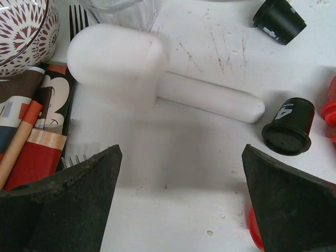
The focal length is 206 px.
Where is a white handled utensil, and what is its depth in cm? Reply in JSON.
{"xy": [121, 63], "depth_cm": 17.1}
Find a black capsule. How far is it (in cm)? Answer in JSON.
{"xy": [288, 126], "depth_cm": 15.5}
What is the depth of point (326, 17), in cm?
21.4
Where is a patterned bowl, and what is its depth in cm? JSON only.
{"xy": [21, 31], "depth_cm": 21.7}
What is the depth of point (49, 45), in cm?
18.7
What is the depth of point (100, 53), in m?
0.176
